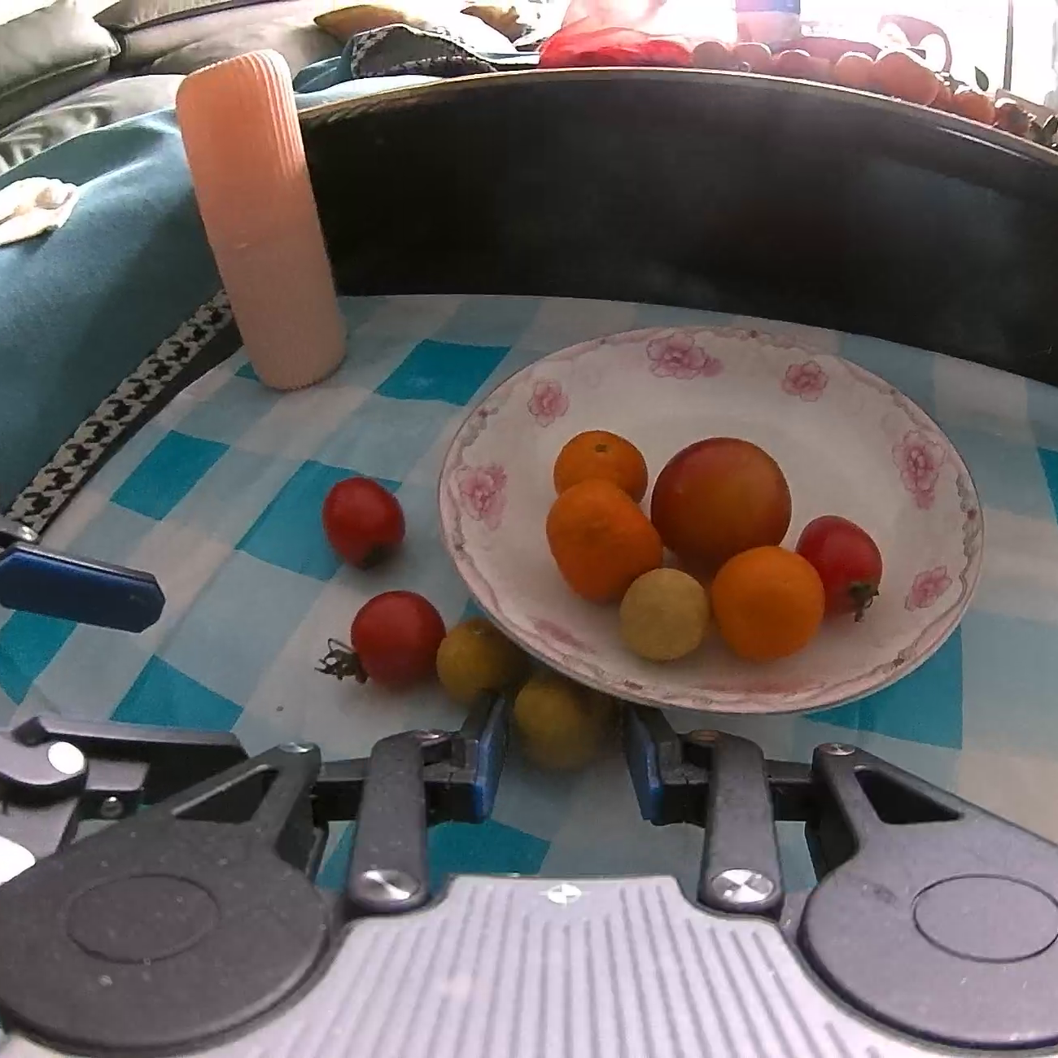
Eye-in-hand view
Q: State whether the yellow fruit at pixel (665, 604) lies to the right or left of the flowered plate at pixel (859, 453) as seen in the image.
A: left
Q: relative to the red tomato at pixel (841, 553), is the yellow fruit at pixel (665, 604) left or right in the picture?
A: left
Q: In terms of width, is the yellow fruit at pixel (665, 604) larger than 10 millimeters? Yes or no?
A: yes
